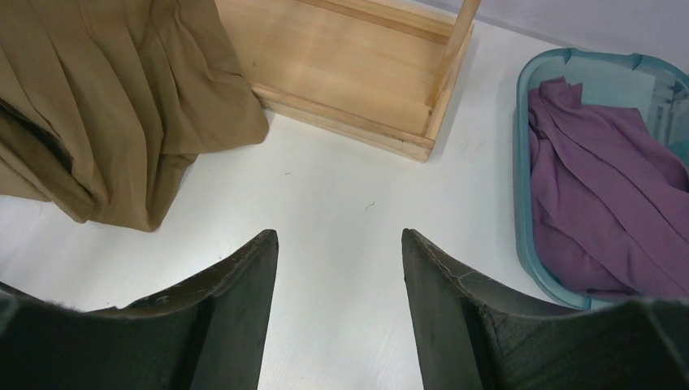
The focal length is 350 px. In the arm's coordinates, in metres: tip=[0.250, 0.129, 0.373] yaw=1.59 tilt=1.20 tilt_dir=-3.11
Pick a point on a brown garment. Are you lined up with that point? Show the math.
Brown garment: at (127, 97)
Where the gripper would land if it went straight down: (347, 287)
Error right in the picture: about -0.281 m
Error up in the picture: about 0.226 m
Picture right, in the arm's axes = (cos(yaw), sin(yaw)) = (cos(1.59), sin(1.59)) = (-0.019, 1.000)
Picture up, in the arm's axes = (-sin(yaw), cos(yaw)) = (-1.000, -0.019)
Move = error right * picture right + error up * picture up = -0.281 * (-0.019, 1.000) + 0.226 * (-1.000, -0.019) = (-0.221, -0.285) m
Goal = tip + move = (0.250, 0.129) + (-0.221, -0.285) = (0.029, -0.156) m
Length of the move = sqrt((-0.221)^2 + (-0.285)^2) = 0.361 m
Lined up (within 0.02 m)? 0.361 >= 0.02, so no
